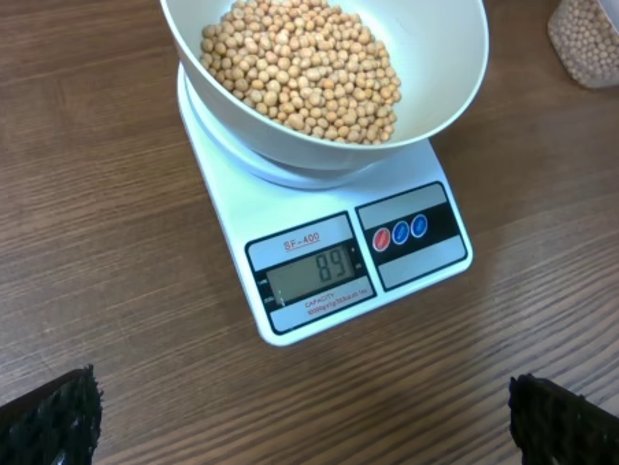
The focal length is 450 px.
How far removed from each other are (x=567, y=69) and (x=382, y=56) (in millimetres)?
204

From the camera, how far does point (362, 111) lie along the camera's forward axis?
26.7cm

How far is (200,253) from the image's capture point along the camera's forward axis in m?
0.265

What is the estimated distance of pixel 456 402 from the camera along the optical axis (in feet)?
0.904

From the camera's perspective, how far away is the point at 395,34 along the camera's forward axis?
28.4cm

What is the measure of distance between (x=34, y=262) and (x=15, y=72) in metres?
0.120

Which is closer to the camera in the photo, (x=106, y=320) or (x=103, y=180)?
(x=106, y=320)

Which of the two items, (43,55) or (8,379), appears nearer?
(8,379)

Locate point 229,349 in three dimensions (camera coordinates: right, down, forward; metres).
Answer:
(-0.046, 0.066, 0.253)

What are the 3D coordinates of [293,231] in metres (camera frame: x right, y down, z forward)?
(-0.009, -0.001, 0.259)

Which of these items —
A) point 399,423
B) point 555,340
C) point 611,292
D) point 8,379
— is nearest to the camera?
point 8,379

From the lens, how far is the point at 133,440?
0.750 feet

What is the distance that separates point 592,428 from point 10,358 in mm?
255

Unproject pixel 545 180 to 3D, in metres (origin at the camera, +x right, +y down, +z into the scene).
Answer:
(0.185, -0.041, 0.344)

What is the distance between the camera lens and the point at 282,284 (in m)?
0.251

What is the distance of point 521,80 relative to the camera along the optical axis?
0.370 metres

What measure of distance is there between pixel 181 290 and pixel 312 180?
0.322 ft

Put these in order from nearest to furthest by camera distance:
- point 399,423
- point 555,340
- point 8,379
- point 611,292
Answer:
point 8,379, point 399,423, point 555,340, point 611,292

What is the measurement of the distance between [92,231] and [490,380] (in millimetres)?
262

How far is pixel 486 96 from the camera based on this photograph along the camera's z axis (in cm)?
35.5

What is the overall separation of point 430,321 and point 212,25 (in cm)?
22.3

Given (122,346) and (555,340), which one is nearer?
(122,346)

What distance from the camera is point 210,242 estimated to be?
26.8 centimetres
